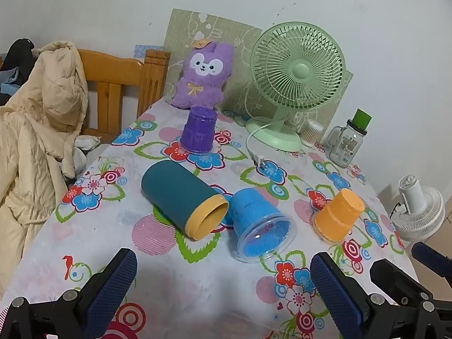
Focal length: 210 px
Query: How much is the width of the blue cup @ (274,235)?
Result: 6.6 centimetres.
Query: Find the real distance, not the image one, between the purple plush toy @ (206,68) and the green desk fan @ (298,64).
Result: 24.6 centimetres.
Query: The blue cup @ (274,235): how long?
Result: 9.6 centimetres.
